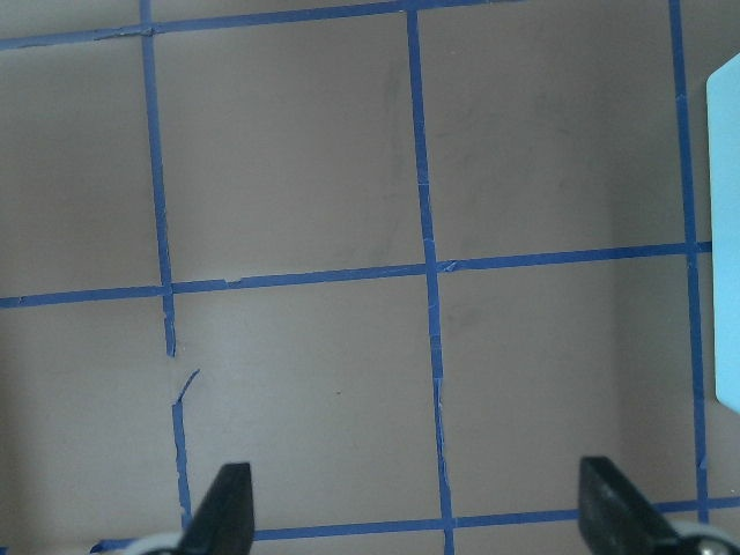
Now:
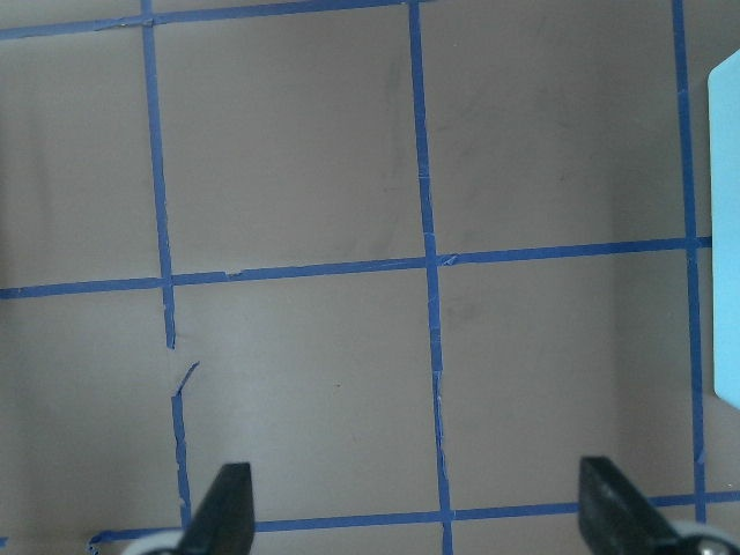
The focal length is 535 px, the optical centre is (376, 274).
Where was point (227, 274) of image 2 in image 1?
[227, 282]
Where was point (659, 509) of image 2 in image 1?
[661, 511]
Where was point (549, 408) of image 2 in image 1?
[550, 415]
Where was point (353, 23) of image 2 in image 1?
[351, 31]
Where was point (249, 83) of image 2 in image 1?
[248, 92]
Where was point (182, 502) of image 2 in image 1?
[182, 510]
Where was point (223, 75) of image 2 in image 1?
[222, 84]
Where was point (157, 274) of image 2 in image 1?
[157, 282]
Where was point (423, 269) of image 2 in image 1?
[423, 276]
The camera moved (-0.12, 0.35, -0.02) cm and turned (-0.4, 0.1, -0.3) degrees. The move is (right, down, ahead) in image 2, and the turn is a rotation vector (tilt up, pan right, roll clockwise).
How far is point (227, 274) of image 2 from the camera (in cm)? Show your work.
Match in image 1: (227, 282)
Lens distortion: small
Corrected for the turn = (227, 282) rotated by (0.4, -0.1, 0.3) degrees = (226, 277)
Disparity in y = 277 − 274 = 3 px, too small to triangulate
Depth ≈ 49.9 cm
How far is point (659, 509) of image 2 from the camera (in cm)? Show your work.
Match in image 1: (661, 511)
Lens distortion: small
Corrected for the turn = (661, 511) rotated by (0.4, -0.1, 0.3) degrees = (658, 508)
Disparity in x = 658 − 659 = -1 px, too small to triangulate
Depth ≈ 50.3 cm
